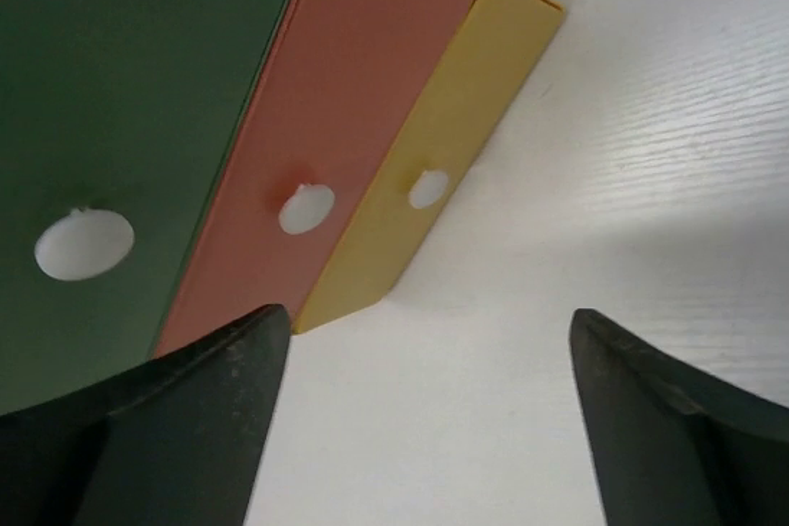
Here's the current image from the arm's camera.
fingertips → the ajar red drawer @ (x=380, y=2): 88 mm
the white knob @ (x=79, y=247) lateral position vs fingertips: 82 mm to the left
the white knob @ (x=79, y=247) depth from viewpoint: 131 mm
